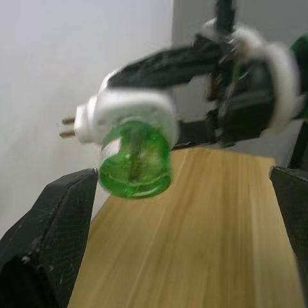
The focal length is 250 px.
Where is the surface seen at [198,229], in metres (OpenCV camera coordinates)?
(0.067, 0.114, 0.384)

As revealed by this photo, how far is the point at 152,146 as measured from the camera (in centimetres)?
12.6

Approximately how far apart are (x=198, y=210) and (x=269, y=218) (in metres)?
0.114

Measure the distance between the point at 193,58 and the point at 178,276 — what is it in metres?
0.267

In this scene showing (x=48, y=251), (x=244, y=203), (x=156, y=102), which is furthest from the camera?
(x=244, y=203)

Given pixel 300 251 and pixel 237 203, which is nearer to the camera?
pixel 300 251

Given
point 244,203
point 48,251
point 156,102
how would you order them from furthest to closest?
point 244,203, point 156,102, point 48,251

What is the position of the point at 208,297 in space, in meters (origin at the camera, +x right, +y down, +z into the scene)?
(0.063, 0.166, 0.290)

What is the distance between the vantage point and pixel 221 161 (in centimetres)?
56.2

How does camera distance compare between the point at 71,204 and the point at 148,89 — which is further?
the point at 148,89

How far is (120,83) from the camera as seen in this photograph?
0.134 metres

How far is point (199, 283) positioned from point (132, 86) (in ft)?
0.875

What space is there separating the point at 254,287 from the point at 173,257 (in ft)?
0.342

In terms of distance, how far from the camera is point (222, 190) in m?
0.474

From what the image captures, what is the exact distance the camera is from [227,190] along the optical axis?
1.562ft

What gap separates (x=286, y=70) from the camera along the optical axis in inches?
5.91

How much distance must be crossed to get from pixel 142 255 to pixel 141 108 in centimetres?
26.2

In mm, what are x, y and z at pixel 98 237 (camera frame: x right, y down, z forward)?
(-78, 117, 361)

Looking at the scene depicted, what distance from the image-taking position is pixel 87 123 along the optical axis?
0.142m

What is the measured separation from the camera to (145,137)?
0.127m

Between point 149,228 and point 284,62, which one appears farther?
point 149,228

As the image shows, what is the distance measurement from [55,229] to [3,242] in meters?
0.012

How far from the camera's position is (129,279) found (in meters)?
0.308
